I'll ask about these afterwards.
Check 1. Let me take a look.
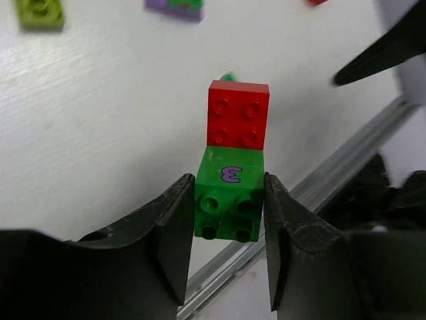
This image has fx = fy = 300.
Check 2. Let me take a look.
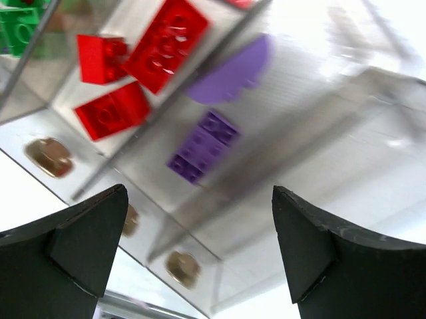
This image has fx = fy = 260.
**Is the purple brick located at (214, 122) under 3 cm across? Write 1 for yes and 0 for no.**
1

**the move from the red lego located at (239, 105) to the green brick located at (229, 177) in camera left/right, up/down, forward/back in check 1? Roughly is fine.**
Left 0 cm; down 4 cm; back 2 cm.

